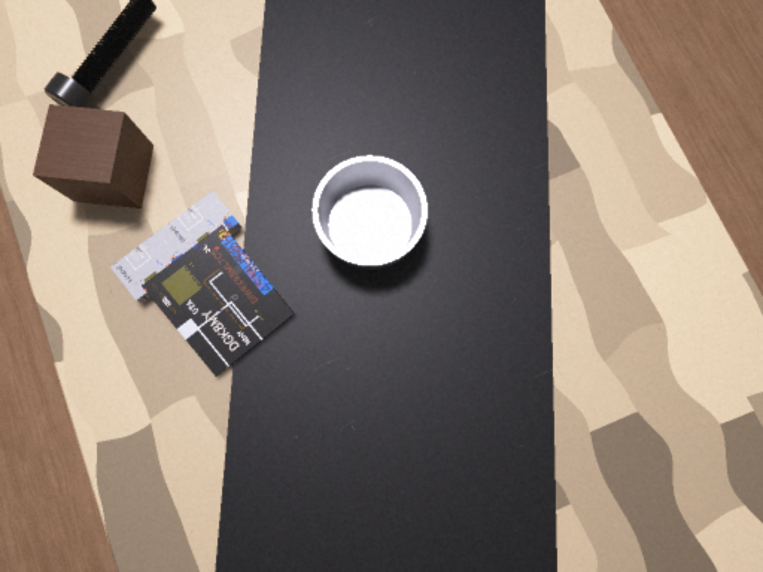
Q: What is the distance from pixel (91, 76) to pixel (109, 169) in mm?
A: ~110 mm
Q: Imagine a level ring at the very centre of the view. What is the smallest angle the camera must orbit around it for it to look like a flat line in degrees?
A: ~79°
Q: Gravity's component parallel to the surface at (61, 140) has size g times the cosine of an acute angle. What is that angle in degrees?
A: ~90°
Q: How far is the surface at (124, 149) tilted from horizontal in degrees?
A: ~89°
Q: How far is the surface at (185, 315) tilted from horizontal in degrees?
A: ~9°
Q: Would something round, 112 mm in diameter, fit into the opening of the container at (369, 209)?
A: no
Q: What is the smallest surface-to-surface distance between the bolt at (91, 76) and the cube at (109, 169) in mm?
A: ~11 mm
